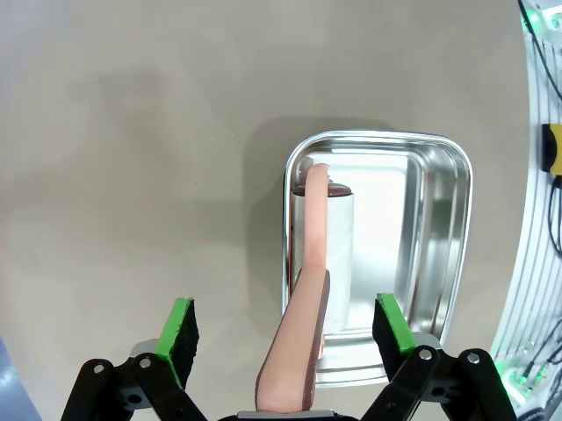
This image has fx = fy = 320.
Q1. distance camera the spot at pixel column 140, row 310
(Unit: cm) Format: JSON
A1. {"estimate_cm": 25.8}

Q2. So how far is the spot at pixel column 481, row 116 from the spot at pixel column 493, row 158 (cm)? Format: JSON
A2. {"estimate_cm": 4.0}

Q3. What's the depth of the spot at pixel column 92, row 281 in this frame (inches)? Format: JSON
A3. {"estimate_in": 9.8}

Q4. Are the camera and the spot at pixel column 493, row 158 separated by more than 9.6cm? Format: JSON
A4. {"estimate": true}

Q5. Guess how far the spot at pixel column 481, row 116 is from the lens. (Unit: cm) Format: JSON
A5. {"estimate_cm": 23.1}

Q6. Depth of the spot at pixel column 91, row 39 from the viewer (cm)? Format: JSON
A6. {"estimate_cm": 20.4}

